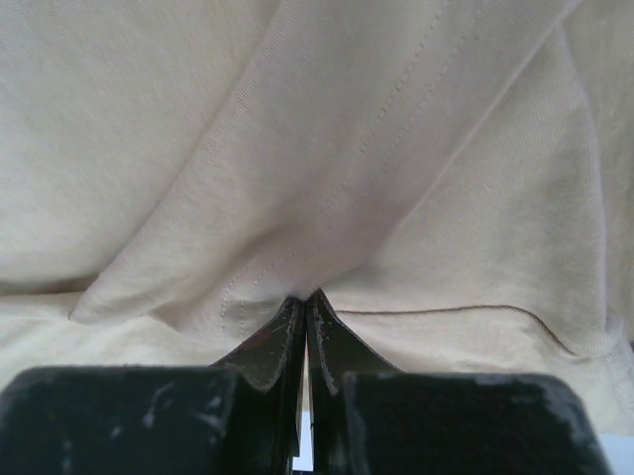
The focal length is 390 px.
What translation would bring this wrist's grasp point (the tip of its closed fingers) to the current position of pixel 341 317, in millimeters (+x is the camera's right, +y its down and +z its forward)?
(14, 12, 15)

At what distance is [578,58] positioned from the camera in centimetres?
9.1

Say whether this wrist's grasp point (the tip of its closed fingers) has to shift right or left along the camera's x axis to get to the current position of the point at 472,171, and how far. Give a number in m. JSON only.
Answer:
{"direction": "right", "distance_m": 0.049}

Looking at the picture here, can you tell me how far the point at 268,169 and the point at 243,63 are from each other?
3.1cm

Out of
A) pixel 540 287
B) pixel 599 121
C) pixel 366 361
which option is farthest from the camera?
pixel 540 287

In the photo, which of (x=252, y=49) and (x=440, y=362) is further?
(x=440, y=362)

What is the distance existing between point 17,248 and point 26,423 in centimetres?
17.2

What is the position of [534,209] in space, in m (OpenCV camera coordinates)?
(0.064, -0.009, 0.114)

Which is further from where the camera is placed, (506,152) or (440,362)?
(440,362)

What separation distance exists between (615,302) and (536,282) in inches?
1.55

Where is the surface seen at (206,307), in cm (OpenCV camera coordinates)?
(-4.6, 2.7, 16.0)

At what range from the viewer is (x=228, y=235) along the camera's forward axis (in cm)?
13.6

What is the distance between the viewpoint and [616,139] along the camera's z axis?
10.2 centimetres

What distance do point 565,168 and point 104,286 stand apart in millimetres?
167

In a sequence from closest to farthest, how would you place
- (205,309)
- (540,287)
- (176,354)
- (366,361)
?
(366,361) → (540,287) → (205,309) → (176,354)

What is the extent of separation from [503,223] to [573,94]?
1.61 inches

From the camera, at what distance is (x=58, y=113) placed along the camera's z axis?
0.395 ft

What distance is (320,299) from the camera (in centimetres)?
12.2

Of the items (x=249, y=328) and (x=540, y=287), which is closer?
(x=540, y=287)

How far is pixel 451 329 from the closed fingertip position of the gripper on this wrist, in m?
0.06

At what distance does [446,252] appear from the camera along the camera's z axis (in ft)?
0.44

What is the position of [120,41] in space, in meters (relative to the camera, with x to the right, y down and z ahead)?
(-0.053, -0.054, 0.103)

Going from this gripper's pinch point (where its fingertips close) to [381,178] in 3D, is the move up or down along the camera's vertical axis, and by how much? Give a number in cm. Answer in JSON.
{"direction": "up", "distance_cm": 3.9}

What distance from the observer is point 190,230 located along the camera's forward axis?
13.5cm

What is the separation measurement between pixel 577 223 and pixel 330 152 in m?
0.07

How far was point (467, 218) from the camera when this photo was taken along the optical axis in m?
0.12

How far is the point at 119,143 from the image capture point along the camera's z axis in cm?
12.5
